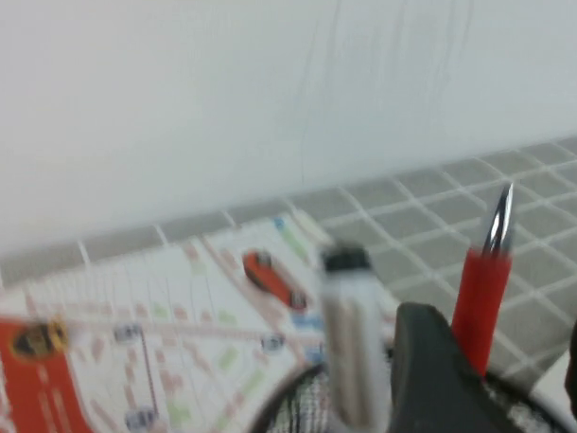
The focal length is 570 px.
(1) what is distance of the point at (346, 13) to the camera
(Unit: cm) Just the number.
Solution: 37.7
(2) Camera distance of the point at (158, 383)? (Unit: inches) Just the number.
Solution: 11.5
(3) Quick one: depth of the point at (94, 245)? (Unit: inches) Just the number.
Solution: 15.3
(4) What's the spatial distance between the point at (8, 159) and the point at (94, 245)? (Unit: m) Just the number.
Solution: 0.084
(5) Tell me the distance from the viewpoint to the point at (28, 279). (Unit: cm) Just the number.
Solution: 36.8
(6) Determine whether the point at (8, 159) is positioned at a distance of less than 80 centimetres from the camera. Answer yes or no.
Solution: Yes.
